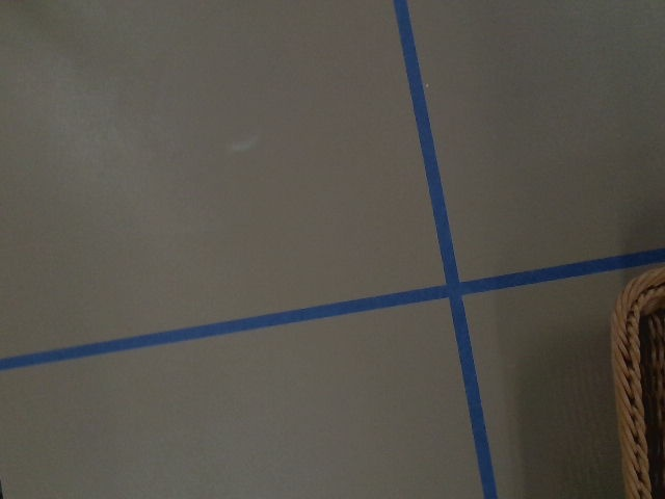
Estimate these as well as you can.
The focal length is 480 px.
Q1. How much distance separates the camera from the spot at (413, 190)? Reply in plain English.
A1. Seen from the camera, the spot at (413, 190) lies at a depth of 14.7in.

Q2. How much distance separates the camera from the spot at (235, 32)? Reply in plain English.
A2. Seen from the camera, the spot at (235, 32) lies at a depth of 15.1in.

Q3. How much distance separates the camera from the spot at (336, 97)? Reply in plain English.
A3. Seen from the camera, the spot at (336, 97) lies at a depth of 14.9in.

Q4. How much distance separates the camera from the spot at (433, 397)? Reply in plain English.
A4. Seen from the camera, the spot at (433, 397) lies at a depth of 14.8in.

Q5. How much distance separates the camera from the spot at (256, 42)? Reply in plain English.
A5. Seen from the camera, the spot at (256, 42) lies at a depth of 15.1in.

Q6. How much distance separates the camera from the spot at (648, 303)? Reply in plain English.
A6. Seen from the camera, the spot at (648, 303) lies at a depth of 12.8in.

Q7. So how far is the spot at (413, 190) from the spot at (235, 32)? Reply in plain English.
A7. In the real scene, the spot at (413, 190) and the spot at (235, 32) are separated by 7.5in, point to point.

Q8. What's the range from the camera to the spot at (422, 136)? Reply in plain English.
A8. The depth of the spot at (422, 136) is 14.7in.

